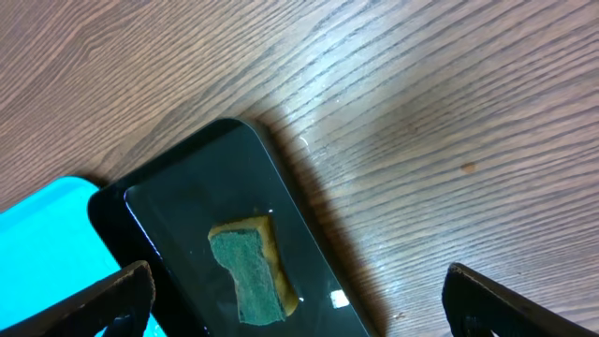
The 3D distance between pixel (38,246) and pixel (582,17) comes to 52.9 centimetres.
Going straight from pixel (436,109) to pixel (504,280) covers 14.9 centimetres.
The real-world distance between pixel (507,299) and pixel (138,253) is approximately 30.7 centimetres.
